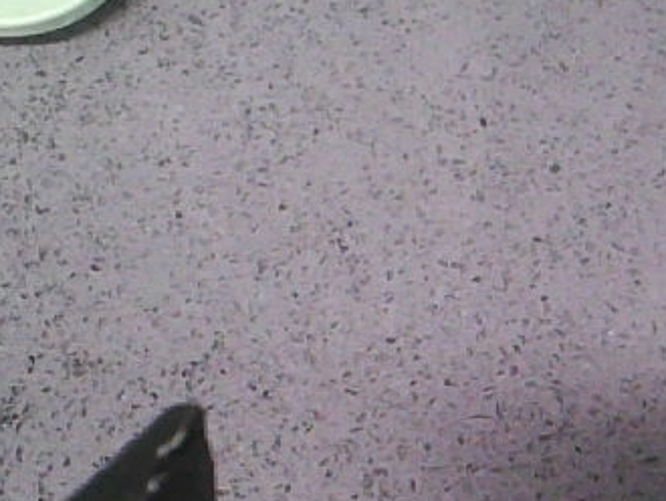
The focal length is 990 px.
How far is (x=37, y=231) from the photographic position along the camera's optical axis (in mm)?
302

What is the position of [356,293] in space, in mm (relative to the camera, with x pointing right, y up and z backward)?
(7, -12, -285)

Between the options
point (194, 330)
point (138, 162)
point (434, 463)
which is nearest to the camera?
point (434, 463)

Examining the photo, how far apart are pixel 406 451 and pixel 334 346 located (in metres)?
0.04

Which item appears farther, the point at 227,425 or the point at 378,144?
the point at 378,144

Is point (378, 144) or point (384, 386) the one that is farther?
point (378, 144)

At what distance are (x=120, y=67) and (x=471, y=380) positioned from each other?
149 mm

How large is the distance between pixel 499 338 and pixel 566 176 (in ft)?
0.18

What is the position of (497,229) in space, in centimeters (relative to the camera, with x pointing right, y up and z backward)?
(4.8, 0.6, -28.9)

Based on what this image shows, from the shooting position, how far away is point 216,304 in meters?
0.29

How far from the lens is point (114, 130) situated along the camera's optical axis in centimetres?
31.3

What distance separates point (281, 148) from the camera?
1.003 feet

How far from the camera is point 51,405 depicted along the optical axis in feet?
0.92

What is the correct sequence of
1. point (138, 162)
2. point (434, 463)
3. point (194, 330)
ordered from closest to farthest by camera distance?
point (434, 463) < point (194, 330) < point (138, 162)

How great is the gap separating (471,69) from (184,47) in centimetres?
9.2

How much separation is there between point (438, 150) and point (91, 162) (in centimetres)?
10.5

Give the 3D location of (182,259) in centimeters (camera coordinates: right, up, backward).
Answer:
(-4.3, -0.2, -29.4)

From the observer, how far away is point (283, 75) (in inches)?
12.42

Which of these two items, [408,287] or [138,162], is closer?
[408,287]

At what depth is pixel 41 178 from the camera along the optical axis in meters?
0.31

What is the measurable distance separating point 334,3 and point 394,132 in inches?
2.08

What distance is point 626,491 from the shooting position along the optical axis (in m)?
0.26

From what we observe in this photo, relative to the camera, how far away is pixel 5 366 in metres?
0.29
